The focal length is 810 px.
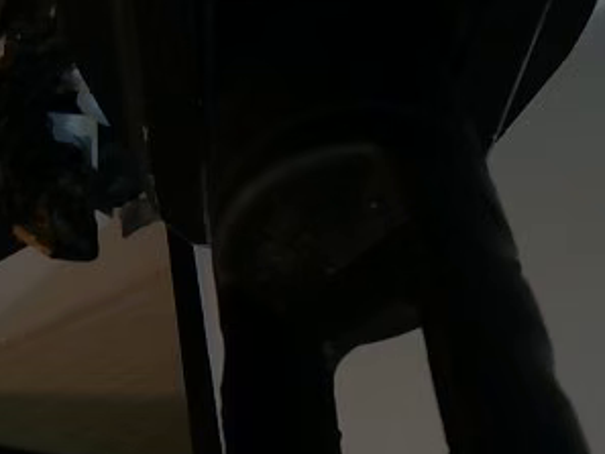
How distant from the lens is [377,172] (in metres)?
0.062

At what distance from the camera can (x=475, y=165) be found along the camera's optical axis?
0.208 ft

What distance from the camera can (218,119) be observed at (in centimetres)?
6.9

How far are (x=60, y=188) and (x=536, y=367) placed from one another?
74.7 cm

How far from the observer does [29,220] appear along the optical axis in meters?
0.750

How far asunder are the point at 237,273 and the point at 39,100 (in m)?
0.746

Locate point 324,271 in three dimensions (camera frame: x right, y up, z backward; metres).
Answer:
(0.002, -0.004, -0.066)

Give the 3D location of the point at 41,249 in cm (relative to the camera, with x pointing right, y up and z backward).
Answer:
(-24.6, -2.1, -75.8)

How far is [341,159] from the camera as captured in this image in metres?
0.062

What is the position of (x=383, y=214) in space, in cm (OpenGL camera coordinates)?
(0.6, 0.1, -6.4)

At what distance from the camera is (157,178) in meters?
0.079

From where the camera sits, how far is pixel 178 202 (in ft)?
0.268

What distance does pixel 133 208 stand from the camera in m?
0.948

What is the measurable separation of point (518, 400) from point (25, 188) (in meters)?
0.735

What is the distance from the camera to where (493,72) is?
77 mm
